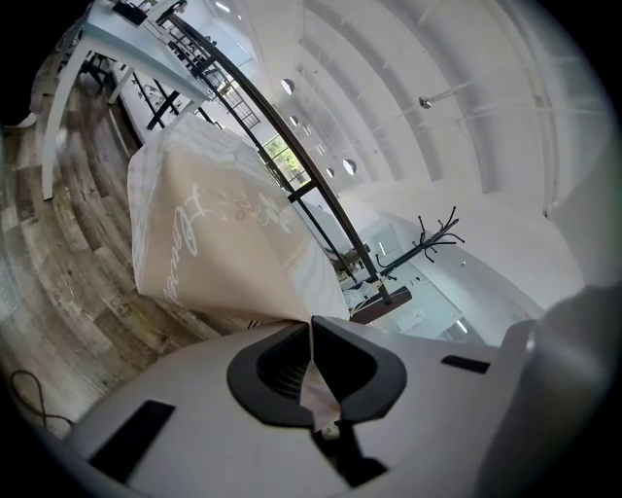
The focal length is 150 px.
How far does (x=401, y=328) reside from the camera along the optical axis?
2758 mm

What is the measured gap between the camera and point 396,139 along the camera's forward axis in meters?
3.018

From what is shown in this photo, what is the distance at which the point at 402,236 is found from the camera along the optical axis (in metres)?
3.280

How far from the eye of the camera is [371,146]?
3.728 meters

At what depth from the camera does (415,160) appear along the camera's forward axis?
296.5cm

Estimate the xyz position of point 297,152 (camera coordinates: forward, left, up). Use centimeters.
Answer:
(81.1, 7.6, 58.2)

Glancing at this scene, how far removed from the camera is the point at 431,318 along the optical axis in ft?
8.241

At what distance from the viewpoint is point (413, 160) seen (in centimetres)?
301.6

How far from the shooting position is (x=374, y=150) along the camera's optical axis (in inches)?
147.95

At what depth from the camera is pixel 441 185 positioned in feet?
8.811

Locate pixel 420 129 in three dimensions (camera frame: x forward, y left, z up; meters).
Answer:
(2.246, -2.406, 2.563)
